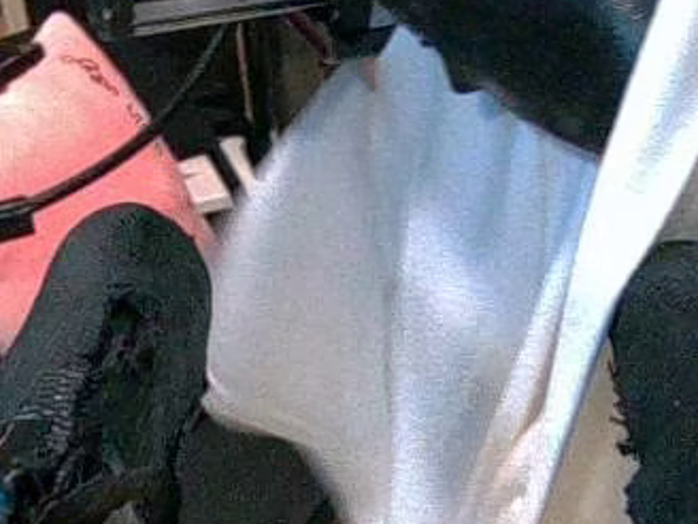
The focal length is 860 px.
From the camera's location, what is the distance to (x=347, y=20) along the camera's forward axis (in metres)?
0.152

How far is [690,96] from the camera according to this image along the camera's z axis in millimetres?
92

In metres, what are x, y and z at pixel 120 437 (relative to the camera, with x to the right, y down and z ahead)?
(-0.018, 0.014, 0.068)

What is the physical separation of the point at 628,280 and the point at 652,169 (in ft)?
0.041

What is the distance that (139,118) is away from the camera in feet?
2.862

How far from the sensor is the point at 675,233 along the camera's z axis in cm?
9.6

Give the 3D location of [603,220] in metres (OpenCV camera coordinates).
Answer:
(0.028, -0.005, 0.094)

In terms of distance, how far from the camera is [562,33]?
10.3cm

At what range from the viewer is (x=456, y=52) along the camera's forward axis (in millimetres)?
125

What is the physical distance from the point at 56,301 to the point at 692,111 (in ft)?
0.226

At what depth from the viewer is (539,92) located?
0.362ft

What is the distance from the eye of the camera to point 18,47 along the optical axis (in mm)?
860

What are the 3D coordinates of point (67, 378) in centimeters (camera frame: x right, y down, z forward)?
(-2.2, 0.9, 6.7)

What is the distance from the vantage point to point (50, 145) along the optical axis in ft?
2.572
